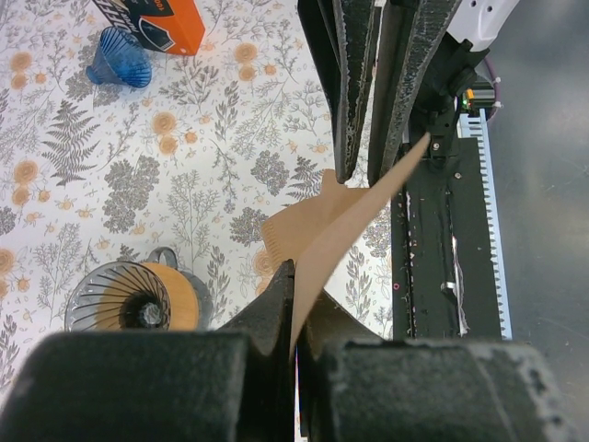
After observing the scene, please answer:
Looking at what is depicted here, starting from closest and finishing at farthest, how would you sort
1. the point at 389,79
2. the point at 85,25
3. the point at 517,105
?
the point at 389,79 → the point at 517,105 → the point at 85,25

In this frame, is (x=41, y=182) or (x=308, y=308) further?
(x=41, y=182)

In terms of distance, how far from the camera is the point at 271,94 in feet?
1.930

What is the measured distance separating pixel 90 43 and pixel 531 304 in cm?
82.4

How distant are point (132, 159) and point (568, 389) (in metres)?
0.699

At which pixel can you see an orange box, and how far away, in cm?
[157,22], 54.4 cm

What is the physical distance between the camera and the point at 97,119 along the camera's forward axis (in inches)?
23.54

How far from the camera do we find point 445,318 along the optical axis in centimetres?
48.6

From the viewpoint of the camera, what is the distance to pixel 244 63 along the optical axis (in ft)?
1.985

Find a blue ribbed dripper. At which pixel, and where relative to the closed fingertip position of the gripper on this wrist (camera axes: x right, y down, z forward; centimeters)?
(118,60), offset (-29.6, -28.4, 43.5)

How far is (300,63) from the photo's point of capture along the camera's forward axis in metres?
0.598

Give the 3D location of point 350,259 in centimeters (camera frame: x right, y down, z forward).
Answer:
(7.2, 5.3, 51.7)

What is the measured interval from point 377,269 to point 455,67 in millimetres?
277

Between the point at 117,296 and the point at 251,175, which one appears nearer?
the point at 117,296

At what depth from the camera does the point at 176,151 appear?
1.885 feet

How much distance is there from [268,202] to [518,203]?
1.197ft

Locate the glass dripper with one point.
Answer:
[130, 298]

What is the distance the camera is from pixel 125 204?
558mm

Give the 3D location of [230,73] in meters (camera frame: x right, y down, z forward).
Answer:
(-0.117, -0.250, 0.603)

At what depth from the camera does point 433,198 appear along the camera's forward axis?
0.526m

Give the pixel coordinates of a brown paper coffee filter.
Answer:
(340, 222)
